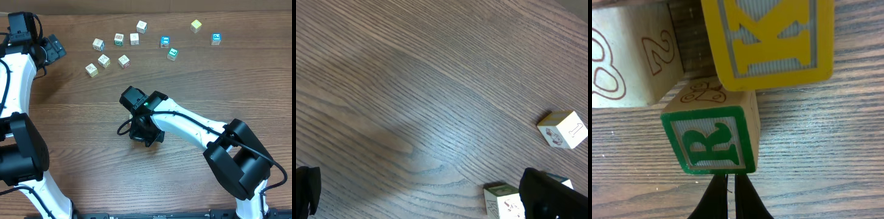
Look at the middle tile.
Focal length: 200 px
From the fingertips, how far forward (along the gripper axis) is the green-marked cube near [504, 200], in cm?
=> Around 6.6 cm to go.
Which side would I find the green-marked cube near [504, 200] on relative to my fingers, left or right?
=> That's right.
